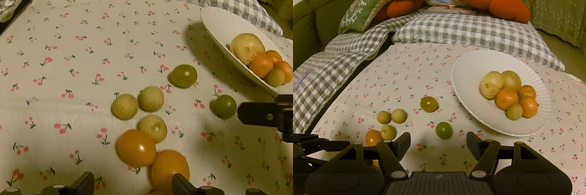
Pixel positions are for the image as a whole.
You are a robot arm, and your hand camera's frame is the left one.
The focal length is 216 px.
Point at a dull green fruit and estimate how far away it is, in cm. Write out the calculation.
Position in the image: (184, 76)
Endpoints: (174, 67), (193, 84)
Span in the image = sqrt((193 - 174)**2 + (84 - 67)**2) = 25 px
Actual span ~ 3.0 cm
Distance from the camera = focal length * actual span / span in the image = 216 * 3.0 / 25 = 25.9 cm
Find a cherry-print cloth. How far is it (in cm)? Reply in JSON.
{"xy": [53, 81], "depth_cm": 23.1}
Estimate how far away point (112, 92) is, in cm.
23.4
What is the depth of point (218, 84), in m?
0.27
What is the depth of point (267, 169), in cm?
20.8
